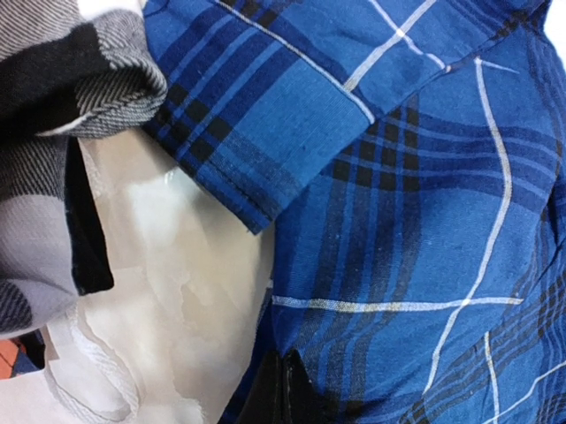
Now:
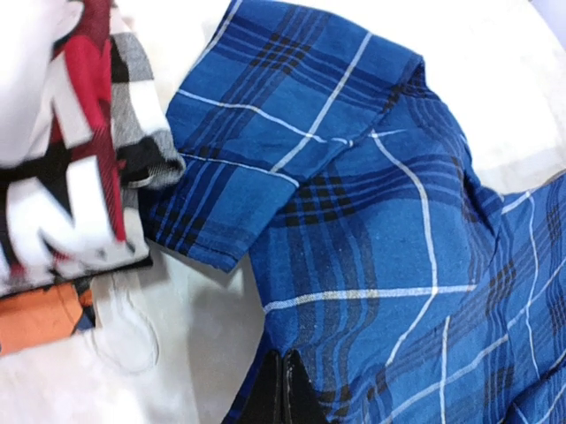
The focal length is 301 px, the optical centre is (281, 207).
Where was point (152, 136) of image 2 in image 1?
[93, 23]
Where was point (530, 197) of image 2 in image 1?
out of view
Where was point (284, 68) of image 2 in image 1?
out of view
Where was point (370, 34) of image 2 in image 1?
out of view
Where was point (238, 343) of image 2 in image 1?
hidden
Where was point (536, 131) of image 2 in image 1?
out of view
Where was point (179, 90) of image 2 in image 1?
out of view
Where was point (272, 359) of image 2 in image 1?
on the gripper
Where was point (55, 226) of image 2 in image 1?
out of view
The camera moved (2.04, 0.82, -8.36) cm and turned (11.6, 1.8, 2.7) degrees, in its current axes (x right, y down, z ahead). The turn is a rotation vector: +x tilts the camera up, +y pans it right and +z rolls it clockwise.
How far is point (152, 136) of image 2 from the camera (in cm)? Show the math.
In image 1: (93, 23)
Lens distortion: too large to triangulate
Depth by eye ≈ 13.5 cm
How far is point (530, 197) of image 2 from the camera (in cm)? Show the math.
In image 1: out of view, so can't triangulate
Depth by eye ≈ 22.6 cm
